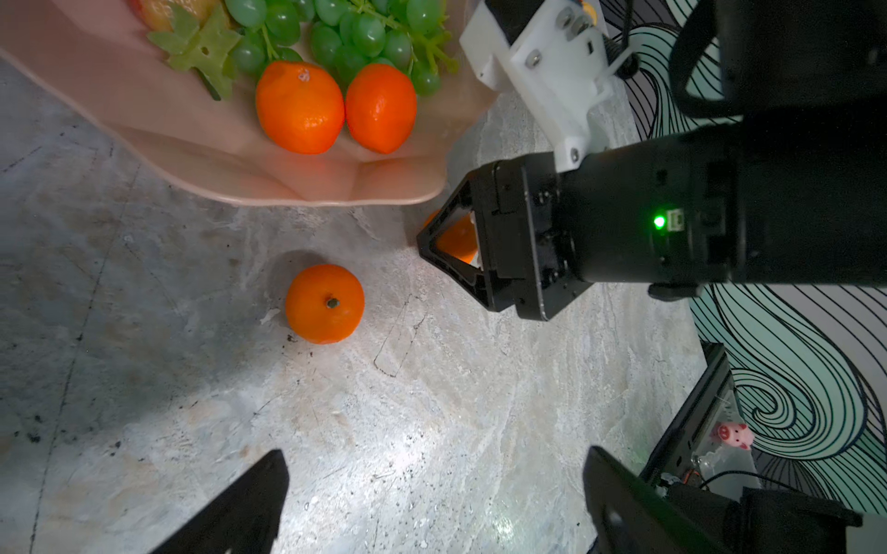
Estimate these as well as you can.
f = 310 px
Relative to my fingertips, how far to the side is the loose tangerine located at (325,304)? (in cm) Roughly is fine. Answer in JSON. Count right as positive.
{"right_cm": -6}
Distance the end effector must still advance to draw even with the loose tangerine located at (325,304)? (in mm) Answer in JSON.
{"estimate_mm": 81}
